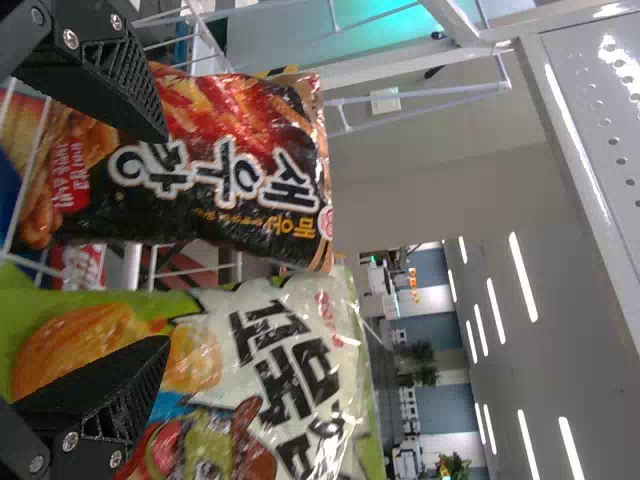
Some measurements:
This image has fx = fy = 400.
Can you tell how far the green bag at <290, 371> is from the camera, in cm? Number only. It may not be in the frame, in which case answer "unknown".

22.8

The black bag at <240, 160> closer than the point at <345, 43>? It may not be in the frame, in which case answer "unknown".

yes

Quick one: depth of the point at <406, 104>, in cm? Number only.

150.8

